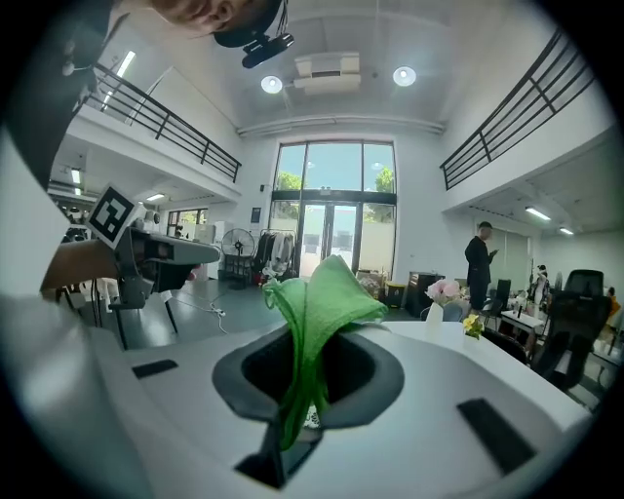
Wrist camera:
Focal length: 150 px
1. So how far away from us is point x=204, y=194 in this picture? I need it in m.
Approximately 4.159 metres
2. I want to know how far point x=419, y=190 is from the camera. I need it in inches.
Approximately 120.5 inches
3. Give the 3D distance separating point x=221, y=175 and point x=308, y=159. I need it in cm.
Approximately 254.0 centimetres
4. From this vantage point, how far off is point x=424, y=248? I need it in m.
Approximately 3.010 metres
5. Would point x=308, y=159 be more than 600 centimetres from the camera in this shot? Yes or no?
No
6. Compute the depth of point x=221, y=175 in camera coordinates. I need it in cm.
Approximately 350.2 centimetres
